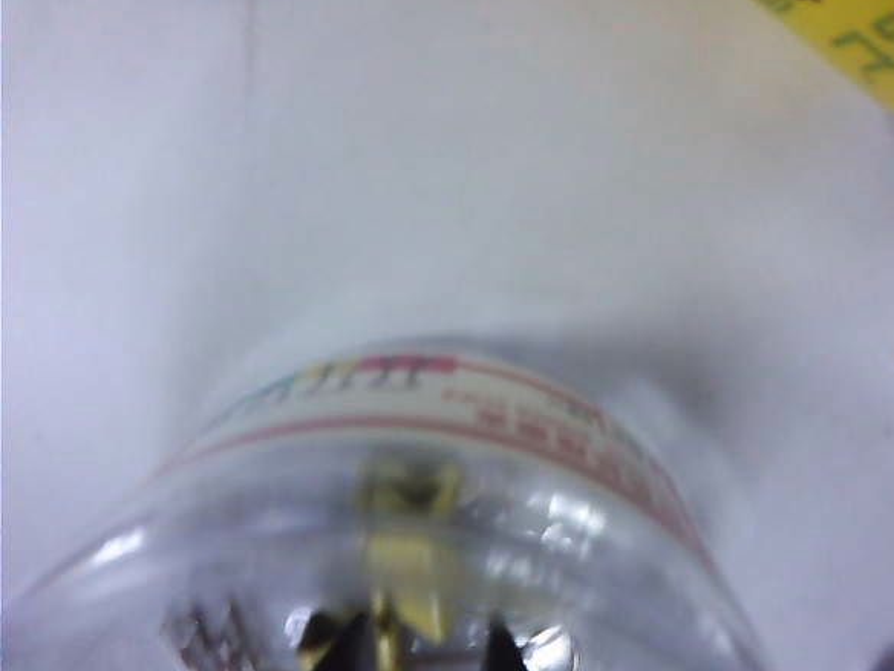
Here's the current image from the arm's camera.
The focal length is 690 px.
1. Sideways distance, fingertips to the pale-yellow clips seen at (401,576)? [cm] Leave out the unit. Use signs: + is right.
-0.8
2. how far is the pale-yellow clips seen at (401,576) in front of gripper along the direction its pointing
[cm] Leave out the unit.
2.0
